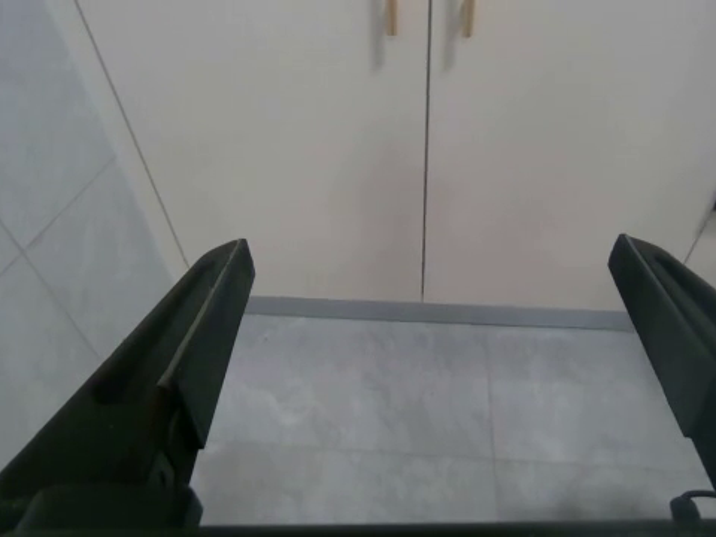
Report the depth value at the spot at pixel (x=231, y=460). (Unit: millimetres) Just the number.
810
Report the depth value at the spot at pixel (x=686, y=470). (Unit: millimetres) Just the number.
726
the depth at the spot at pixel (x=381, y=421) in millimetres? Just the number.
836
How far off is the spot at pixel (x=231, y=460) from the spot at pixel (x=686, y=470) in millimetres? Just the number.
742
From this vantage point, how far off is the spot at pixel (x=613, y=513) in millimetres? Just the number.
691
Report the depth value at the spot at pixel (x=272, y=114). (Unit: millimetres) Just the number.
653
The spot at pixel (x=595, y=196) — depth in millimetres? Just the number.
677
